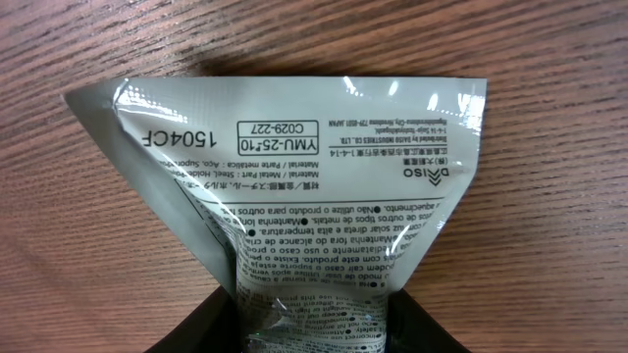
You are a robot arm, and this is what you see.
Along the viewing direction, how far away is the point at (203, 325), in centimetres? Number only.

6.4

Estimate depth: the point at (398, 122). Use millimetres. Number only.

65

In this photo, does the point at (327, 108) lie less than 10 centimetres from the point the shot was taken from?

Yep

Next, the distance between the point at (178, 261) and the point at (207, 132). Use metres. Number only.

0.061

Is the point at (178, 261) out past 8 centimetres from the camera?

Yep

